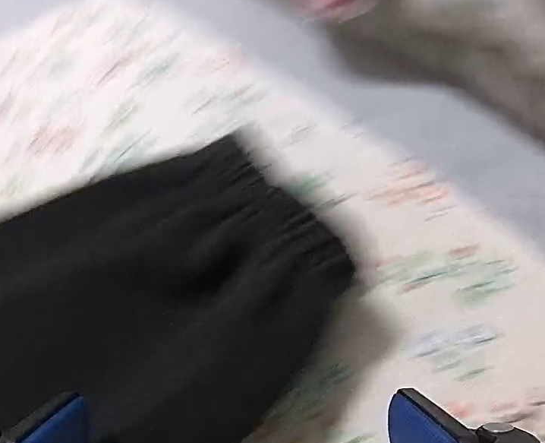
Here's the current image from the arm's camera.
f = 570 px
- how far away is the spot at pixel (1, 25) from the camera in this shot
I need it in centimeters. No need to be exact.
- 60 centimeters
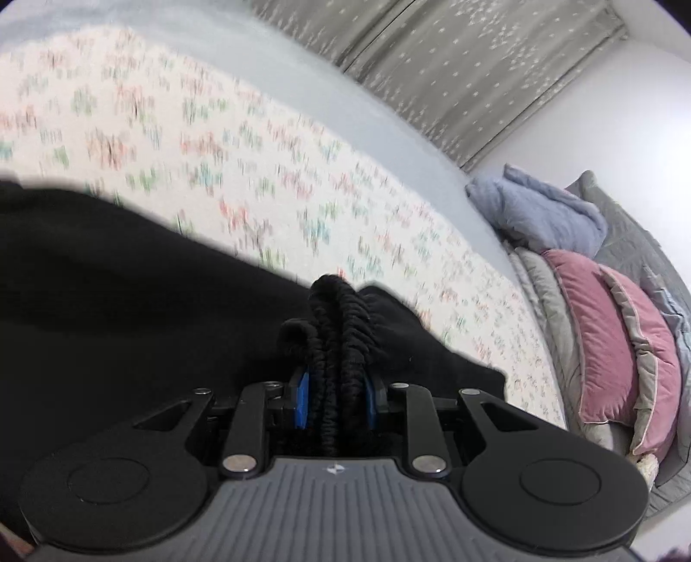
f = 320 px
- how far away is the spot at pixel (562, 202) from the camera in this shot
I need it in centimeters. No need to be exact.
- 112 centimeters
